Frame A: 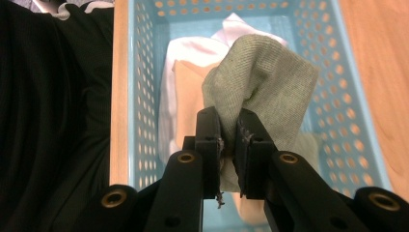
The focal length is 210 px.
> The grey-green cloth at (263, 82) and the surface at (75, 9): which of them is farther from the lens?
The surface at (75, 9).
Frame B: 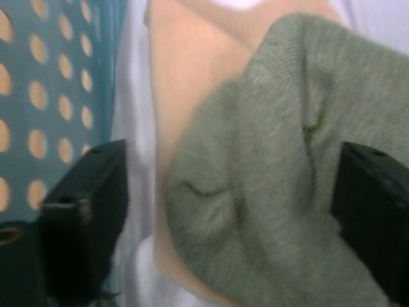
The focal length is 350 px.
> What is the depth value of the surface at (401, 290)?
About 6.8 centimeters.
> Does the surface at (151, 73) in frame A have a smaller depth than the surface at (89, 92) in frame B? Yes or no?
No.
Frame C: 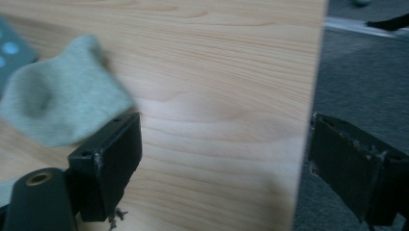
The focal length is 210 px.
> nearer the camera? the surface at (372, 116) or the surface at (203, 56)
The surface at (203, 56).
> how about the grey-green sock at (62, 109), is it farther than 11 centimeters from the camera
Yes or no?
Yes.
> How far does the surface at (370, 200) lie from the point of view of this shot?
About 6.2 centimeters.
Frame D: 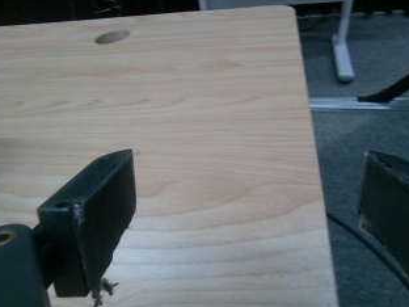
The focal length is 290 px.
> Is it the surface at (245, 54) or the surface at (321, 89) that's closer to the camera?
The surface at (245, 54).
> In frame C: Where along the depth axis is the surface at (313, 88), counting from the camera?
About 15.5 centimeters.
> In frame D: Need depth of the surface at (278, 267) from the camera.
About 13.5 centimeters.
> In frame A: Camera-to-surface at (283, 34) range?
About 28.8 centimeters.
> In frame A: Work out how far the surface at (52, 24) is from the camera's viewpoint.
About 30.9 centimeters.
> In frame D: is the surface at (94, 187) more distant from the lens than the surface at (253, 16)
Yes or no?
No.
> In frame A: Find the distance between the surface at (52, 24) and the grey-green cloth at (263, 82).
About 34.6 centimeters.
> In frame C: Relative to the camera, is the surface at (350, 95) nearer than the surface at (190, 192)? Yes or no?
No.
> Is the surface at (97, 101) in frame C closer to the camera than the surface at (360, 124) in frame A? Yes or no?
Yes.
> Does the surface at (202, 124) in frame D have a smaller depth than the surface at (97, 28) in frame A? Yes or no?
Yes.
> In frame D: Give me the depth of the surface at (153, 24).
About 42.3 centimeters.
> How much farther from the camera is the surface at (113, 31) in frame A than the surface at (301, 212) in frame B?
21.4 centimeters.
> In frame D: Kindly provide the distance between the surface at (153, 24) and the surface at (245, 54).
About 18.5 centimeters.
